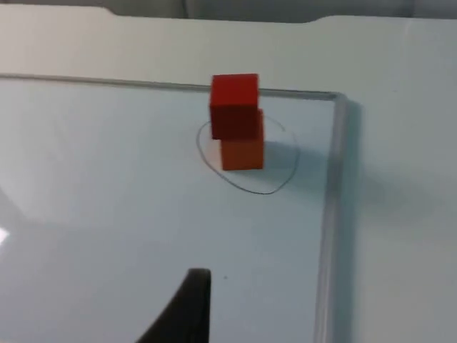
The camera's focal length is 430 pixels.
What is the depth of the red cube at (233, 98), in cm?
45.0
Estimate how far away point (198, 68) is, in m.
0.662
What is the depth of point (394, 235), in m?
0.435
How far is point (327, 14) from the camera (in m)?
0.768
